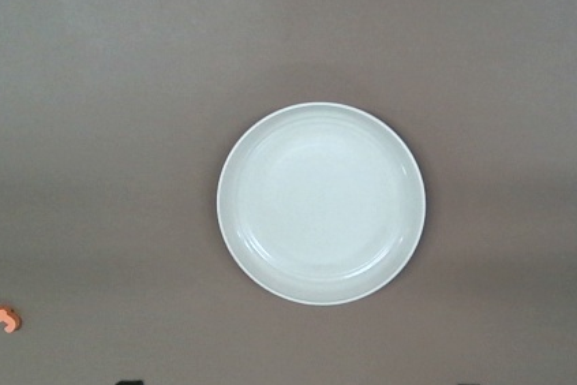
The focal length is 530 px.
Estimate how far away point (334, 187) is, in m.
0.517
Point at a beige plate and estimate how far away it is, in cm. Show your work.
Location: (321, 202)
Endpoints: (216, 204), (426, 204)
Span in the image = 426 - 216 = 210 px
True span ≈ 20.0 cm
Depth = focal length × true span / span in the image = 530 × 20.0 / 210 = 50.5 cm
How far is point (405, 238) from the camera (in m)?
0.513
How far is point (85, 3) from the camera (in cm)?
49.1
